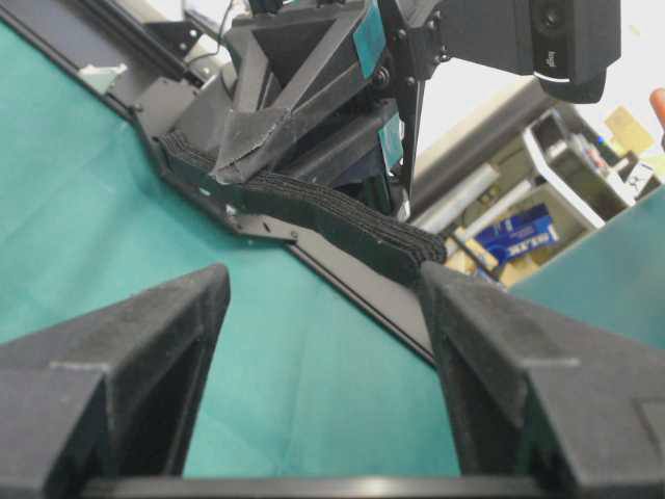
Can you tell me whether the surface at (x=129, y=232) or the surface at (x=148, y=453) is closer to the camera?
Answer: the surface at (x=148, y=453)
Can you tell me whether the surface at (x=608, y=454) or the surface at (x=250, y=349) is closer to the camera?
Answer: the surface at (x=608, y=454)
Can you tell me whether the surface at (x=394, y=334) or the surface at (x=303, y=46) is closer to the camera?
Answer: the surface at (x=303, y=46)
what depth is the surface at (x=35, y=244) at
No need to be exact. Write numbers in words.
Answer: four hundred seventy-three millimetres
